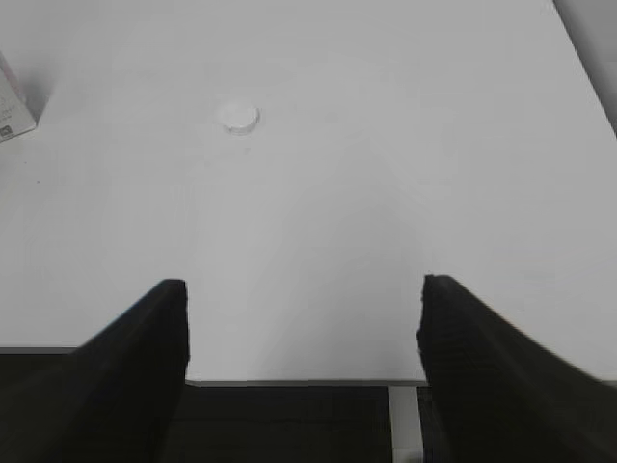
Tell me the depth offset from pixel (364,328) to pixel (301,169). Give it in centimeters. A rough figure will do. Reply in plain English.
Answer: It's 8 centimeters deeper.
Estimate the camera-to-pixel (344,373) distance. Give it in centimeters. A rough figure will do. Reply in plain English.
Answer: It's about 35 centimeters away.
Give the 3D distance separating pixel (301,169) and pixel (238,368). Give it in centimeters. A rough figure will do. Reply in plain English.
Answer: Estimated: 19 centimeters.
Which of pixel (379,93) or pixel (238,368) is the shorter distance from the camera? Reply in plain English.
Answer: That would be pixel (238,368).
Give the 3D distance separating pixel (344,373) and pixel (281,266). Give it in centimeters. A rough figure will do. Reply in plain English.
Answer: Just about 10 centimeters.
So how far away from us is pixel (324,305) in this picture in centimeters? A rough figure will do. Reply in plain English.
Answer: The camera is 37 centimeters from pixel (324,305).
